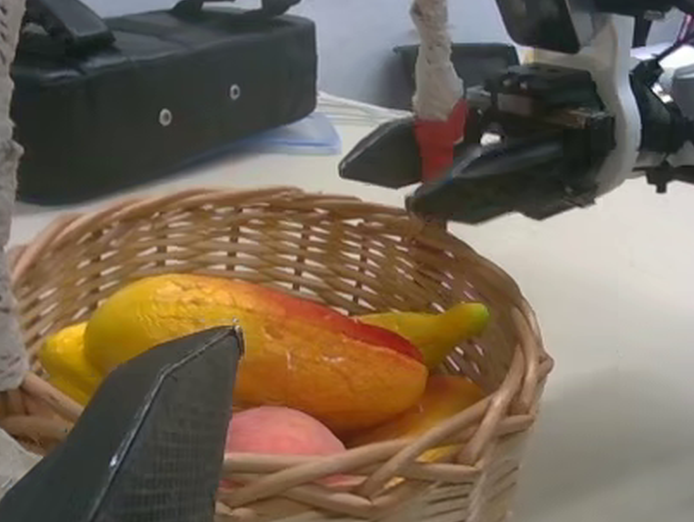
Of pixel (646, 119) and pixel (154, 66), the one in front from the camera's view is pixel (646, 119).
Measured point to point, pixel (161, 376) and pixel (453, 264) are 23.5 cm apart.
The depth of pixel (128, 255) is 32.5 cm.
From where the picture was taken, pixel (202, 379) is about 8.7 cm away.
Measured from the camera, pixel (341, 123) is 94.2 cm away.
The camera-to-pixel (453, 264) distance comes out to 30.1 cm.
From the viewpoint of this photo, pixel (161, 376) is 7.6 cm away.
